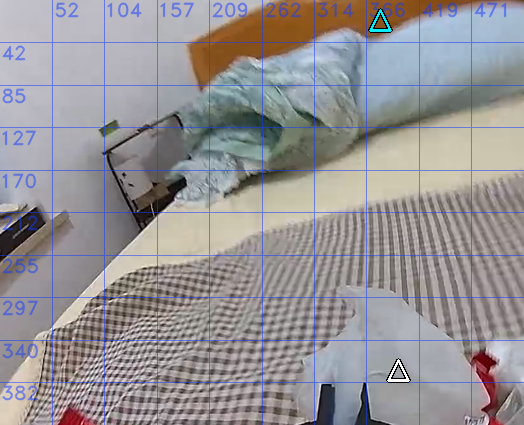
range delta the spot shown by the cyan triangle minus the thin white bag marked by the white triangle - 1.336 metres
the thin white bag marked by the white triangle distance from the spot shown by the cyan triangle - 1.647 metres
